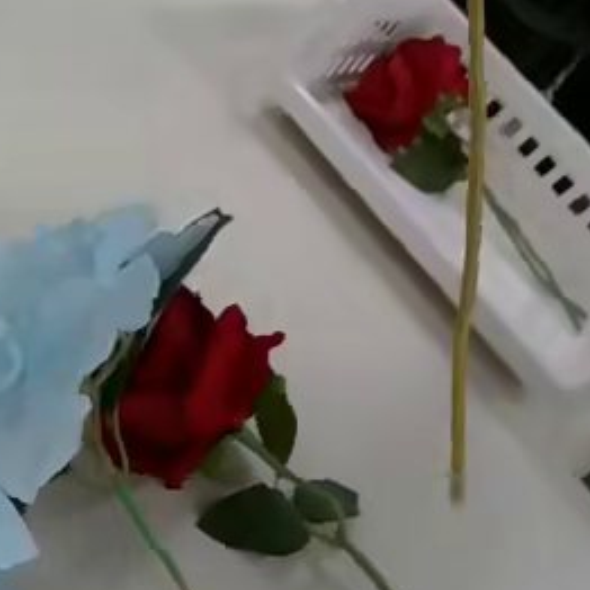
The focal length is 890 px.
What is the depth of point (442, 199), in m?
0.81
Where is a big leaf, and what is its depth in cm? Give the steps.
Location: (262, 516)
Edges: (238, 495), (265, 554)
Apparent size = √((265 - 238)² + (554 - 495)²) = 65 px
Physical size ≈ 2.9 cm
Depth = focal length × physical size / apparent size = 890 × 2.9 / 65 = 39.7 cm
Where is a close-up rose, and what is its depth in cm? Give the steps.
Location: (190, 381)
Edges: (149, 477), (234, 308)
Apparent size = √((234 - 149)² + (477 - 308)²) = 189 px
Physical size ≈ 8.1 cm
Depth = focal length × physical size / apparent size = 890 × 8.1 / 189 = 38.1 cm
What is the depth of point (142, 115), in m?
0.60
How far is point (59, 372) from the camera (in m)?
0.27
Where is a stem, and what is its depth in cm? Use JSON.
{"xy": [341, 537], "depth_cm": 43.9}
